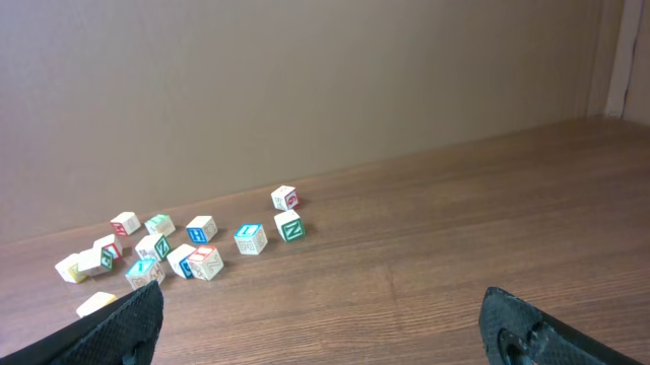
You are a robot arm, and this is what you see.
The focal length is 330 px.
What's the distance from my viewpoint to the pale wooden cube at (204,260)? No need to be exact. 16 inches
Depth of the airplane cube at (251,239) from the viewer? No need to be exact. 17 inches
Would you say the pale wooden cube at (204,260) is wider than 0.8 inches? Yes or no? Yes
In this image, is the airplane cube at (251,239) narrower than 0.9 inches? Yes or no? No
